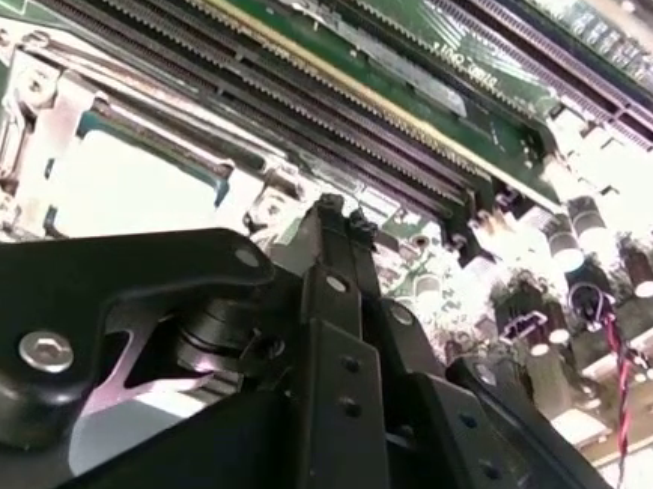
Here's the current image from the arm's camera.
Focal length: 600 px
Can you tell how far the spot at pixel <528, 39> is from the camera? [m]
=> around 0.130 m
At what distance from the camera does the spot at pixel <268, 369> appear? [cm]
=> around 10.1 cm
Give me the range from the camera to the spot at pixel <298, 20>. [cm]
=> around 11.6 cm
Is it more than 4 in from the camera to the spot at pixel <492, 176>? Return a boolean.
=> true
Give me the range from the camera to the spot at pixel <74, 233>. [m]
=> around 0.177 m
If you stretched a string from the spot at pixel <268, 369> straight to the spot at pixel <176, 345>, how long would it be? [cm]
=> around 1.8 cm
